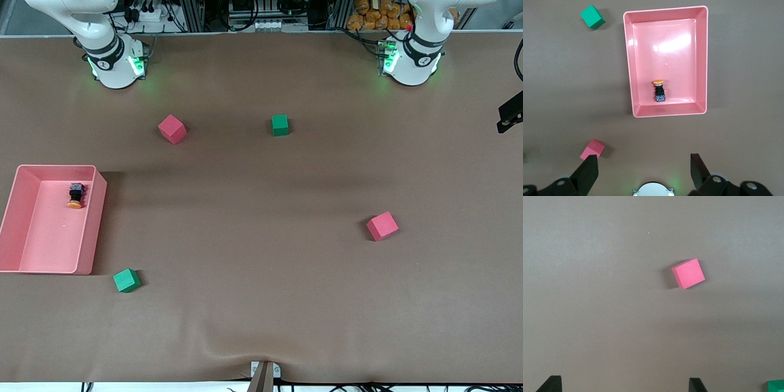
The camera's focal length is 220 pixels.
How far into the scene is point column 644, row 365, counting from the camera? 643 mm
How far into the scene is the red cube located at column 688, row 273, counting from the camera? 556 mm
How far into the scene is point column 689, row 357, counting from the camera? 648 mm
How far into the scene is point column 544, row 233, counting from the camera? 576 mm
